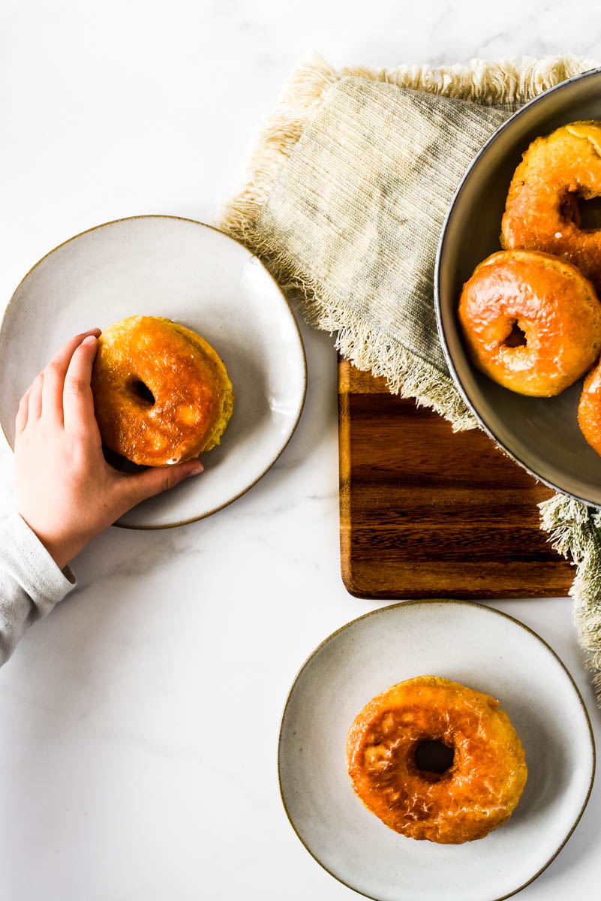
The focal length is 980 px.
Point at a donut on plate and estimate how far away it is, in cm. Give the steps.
Position in the image: (424, 789)
Edge pixels: (353, 722), (519, 798)
Size in the image = √((519 - 353)² + (798 - 722)²) = 183 px
Real size ≈ 9.0 cm
Distance = focal length · real size / size in the image = 980 · 9.0 / 183 = 48.2 cm
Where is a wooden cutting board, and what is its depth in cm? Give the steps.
Position in the image: (434, 506)
Edge pixels: (338, 420), (563, 595)
Size in the image = √((563 - 338)² + (595 - 420)²) = 285 px
Real size ≈ 14.6 cm
Distance = focal length · real size / size in the image = 980 · 14.6 / 285 = 50.2 cm
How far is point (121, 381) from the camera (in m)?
0.483
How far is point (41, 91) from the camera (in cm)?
52.5
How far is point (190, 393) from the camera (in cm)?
47.7
